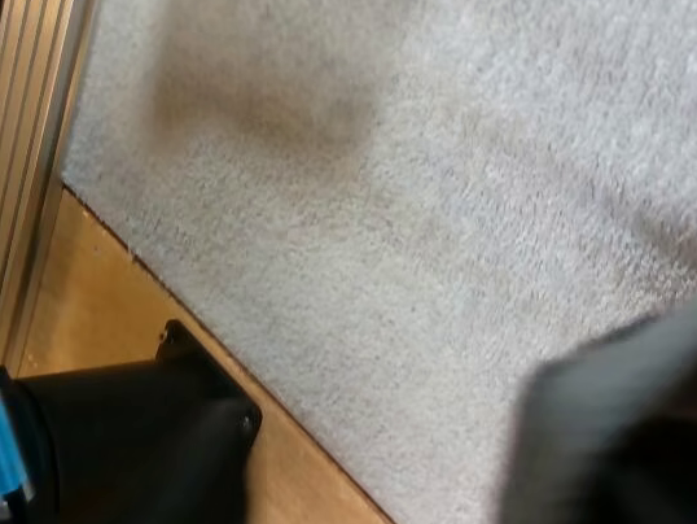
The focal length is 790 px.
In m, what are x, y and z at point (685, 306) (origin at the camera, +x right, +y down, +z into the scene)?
(0.094, 0.012, 0.220)

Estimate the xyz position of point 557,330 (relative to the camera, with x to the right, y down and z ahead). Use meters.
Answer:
(0.065, 0.021, 0.246)

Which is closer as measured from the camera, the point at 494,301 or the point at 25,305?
the point at 494,301

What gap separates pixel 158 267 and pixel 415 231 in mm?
161

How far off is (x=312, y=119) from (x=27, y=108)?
212mm

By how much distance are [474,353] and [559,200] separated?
0.060 meters

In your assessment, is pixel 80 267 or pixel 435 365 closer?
pixel 435 365

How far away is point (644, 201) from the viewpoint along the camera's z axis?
0.226 metres

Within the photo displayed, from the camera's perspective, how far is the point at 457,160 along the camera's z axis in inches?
10.57

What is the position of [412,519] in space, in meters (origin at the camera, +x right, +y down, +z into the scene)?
(0.024, 0.094, 0.289)

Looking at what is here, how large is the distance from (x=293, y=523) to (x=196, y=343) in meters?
0.093

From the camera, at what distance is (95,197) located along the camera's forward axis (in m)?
0.429

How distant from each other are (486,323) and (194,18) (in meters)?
0.199

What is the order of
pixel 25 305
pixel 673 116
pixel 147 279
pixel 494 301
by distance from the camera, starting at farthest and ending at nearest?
pixel 25 305
pixel 147 279
pixel 494 301
pixel 673 116

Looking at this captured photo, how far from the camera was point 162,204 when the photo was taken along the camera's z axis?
1.265 ft

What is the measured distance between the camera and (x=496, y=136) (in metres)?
0.258

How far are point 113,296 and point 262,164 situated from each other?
13.7cm

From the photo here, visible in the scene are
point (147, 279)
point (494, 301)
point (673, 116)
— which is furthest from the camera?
point (147, 279)

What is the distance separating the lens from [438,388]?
0.913 feet

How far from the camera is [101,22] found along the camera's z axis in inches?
16.20

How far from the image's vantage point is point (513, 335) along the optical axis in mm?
257

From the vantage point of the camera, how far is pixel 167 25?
0.374 m
